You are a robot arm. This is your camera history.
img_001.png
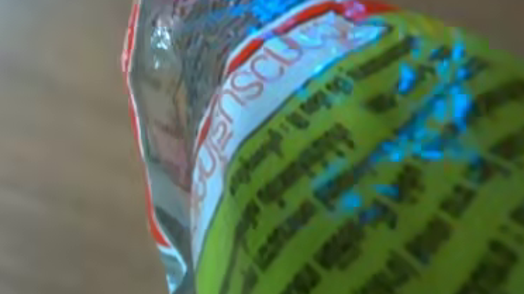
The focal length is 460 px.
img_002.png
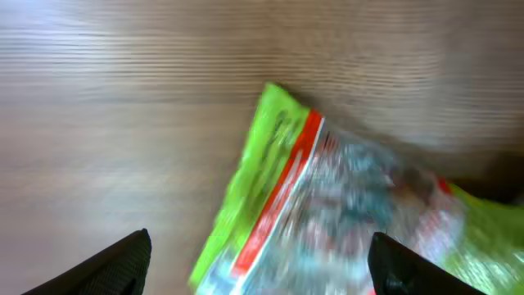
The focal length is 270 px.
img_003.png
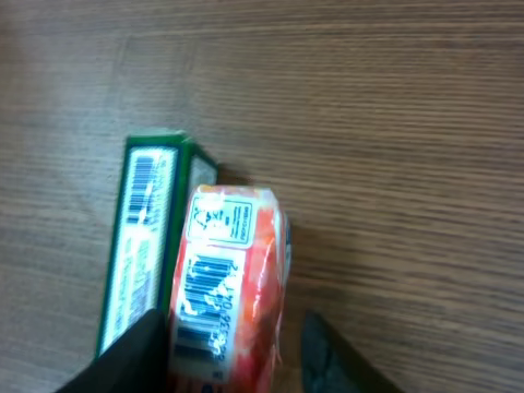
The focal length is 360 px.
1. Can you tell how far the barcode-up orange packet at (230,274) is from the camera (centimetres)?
9 centimetres.
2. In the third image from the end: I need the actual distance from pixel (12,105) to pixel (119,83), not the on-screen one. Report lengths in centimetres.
7 centimetres.
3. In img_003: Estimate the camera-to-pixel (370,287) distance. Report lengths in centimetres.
13 centimetres.
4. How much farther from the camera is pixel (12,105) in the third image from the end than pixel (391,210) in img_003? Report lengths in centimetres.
14 centimetres.
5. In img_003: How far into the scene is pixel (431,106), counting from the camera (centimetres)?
14 centimetres.
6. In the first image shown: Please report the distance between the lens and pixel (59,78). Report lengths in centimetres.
27 centimetres.
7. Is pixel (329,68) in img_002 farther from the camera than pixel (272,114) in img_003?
No.
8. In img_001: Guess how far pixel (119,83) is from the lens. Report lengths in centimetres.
28 centimetres.
